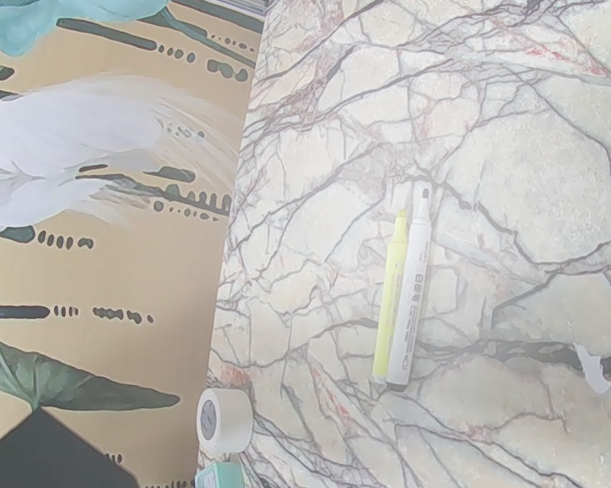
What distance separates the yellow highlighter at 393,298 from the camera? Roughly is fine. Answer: approx. 38 centimeters
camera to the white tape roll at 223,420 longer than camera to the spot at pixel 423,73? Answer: yes
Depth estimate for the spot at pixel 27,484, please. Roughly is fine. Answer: approx. 9 centimeters
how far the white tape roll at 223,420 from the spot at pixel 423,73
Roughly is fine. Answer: approx. 37 centimeters
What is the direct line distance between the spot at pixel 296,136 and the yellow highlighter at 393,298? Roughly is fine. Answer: approx. 25 centimeters
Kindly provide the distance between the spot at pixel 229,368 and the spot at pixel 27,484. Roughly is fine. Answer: approx. 53 centimeters
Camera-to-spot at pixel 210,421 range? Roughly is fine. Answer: approx. 54 centimeters
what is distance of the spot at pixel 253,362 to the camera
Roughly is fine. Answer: approx. 56 centimeters
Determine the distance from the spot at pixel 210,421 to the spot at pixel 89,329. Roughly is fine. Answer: approx. 23 centimeters
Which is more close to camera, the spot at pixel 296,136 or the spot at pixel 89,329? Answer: the spot at pixel 296,136
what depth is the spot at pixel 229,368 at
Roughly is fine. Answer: approx. 61 centimeters
